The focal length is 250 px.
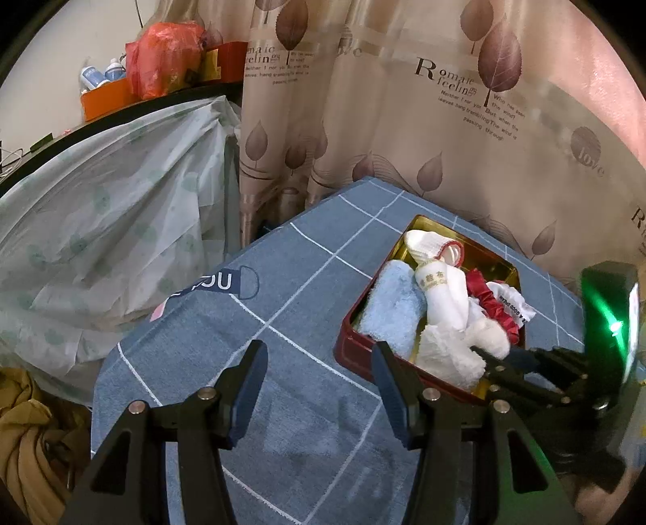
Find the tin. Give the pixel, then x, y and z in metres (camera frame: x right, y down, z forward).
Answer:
[355,355], at (0.029, 0.061, 0.187)

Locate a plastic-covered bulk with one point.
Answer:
[101,242]

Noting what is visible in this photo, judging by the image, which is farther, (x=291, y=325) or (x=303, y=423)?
(x=291, y=325)

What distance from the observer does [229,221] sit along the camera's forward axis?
27.78 inches

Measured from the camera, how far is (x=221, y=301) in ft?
0.75

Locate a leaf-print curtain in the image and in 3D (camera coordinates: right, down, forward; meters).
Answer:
(403,141), at (0.172, -0.274, 0.423)

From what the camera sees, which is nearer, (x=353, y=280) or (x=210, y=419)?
(x=210, y=419)

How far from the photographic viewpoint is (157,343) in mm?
186

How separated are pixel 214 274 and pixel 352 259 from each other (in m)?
0.16

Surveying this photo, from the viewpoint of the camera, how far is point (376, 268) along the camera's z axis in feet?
0.98

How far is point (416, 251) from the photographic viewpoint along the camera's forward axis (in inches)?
11.25

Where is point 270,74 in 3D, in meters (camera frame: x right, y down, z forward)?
(-0.093, -0.395, 0.353)

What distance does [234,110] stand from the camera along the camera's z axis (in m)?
0.53

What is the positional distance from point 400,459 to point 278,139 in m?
0.60

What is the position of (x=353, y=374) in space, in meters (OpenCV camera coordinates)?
(0.030, 0.083, 0.200)

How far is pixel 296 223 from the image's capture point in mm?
324

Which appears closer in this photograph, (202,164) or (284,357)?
(284,357)

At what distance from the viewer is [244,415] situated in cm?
7.3

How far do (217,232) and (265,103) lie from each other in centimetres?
40.8

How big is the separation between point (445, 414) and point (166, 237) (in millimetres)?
632
